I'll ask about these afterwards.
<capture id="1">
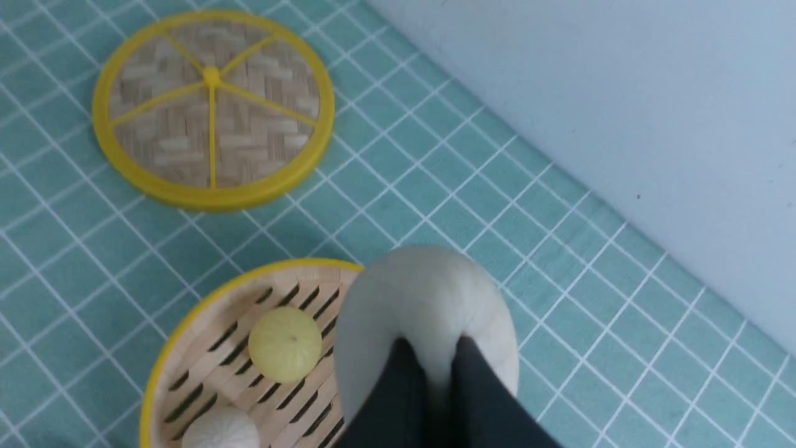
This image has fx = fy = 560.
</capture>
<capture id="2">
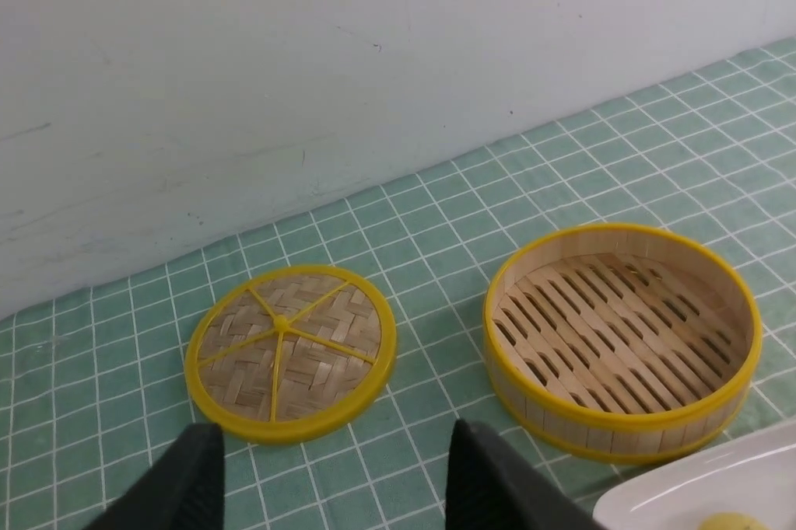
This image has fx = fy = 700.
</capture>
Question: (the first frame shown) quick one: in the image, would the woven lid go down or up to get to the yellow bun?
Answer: Down.

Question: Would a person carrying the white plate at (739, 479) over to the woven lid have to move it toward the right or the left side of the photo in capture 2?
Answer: Left.

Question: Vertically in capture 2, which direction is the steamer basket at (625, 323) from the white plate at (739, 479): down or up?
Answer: Up.

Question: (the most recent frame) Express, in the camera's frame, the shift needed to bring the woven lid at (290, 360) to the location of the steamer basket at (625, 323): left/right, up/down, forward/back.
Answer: Right: 12.4 inches; up: 1.6 inches; back: 2.1 inches.

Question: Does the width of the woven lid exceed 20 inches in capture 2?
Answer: No.

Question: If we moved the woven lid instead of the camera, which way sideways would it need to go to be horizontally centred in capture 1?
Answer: Right.

